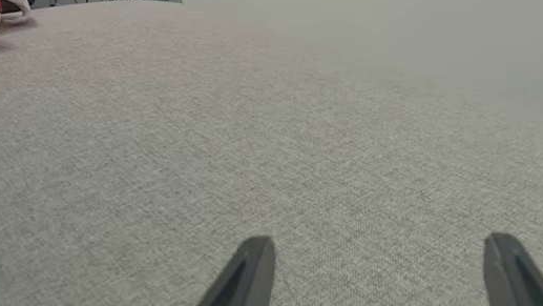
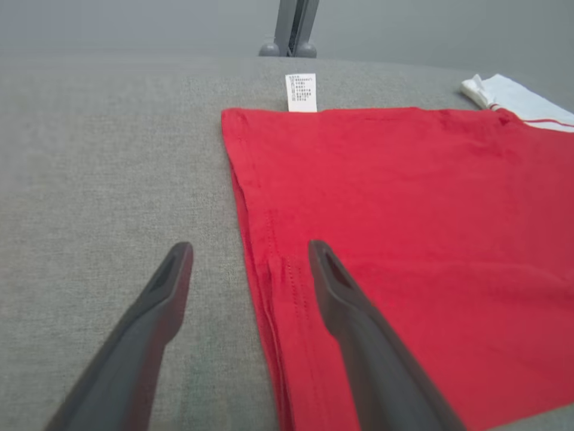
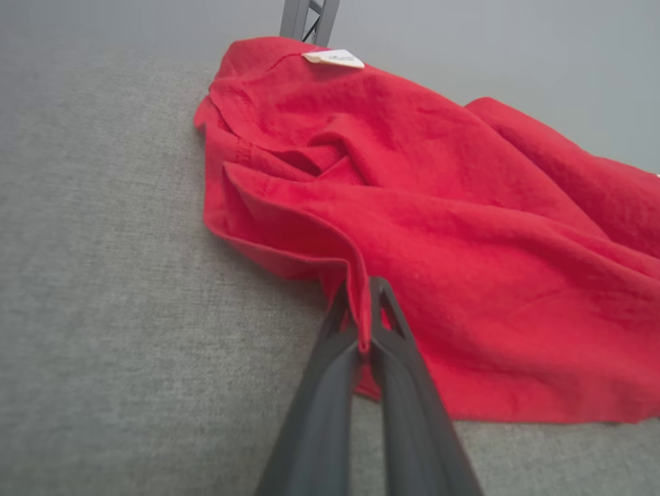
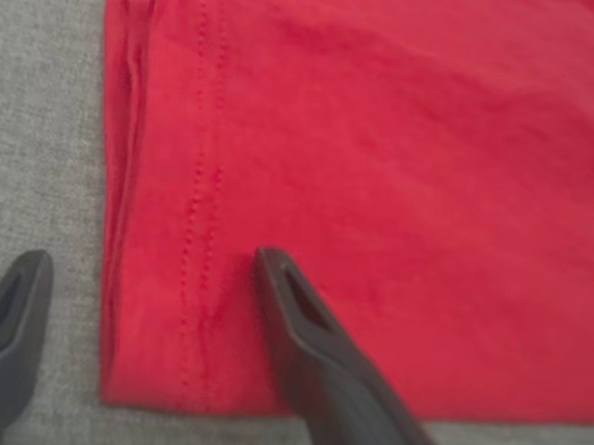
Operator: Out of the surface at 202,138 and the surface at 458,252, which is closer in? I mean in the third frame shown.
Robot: the surface at 458,252
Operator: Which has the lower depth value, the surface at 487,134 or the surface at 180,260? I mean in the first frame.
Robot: the surface at 180,260
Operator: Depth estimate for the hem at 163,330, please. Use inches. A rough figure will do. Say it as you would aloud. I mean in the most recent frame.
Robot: four inches
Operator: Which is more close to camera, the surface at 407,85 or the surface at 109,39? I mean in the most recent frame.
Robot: the surface at 109,39
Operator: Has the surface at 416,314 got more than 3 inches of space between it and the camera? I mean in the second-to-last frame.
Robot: yes
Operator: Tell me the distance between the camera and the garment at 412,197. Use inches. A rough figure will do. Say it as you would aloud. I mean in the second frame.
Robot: nine inches
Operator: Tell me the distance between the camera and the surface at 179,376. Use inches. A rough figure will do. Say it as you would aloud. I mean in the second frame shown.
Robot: five inches
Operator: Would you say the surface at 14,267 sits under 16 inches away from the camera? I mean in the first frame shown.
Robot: yes
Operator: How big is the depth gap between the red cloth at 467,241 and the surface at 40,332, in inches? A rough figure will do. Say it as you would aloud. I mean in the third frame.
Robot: one inch
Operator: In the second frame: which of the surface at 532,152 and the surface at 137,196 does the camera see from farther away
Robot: the surface at 532,152
